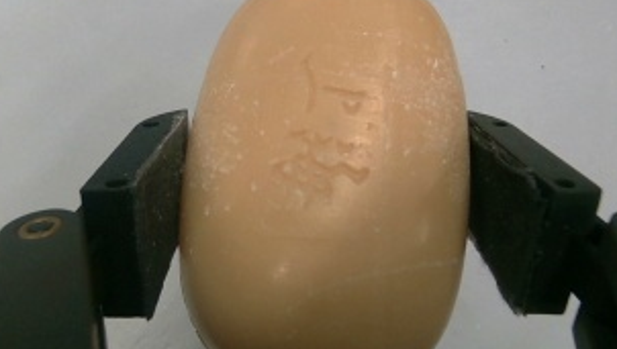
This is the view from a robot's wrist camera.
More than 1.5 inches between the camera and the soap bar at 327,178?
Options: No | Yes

Yes

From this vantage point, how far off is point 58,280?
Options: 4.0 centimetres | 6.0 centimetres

6.0 centimetres

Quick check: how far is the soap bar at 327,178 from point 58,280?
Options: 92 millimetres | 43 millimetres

43 millimetres

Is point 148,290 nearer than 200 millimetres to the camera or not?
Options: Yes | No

Yes

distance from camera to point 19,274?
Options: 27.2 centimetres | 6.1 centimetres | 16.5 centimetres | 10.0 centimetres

6.1 centimetres

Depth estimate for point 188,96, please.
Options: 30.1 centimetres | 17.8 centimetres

17.8 centimetres

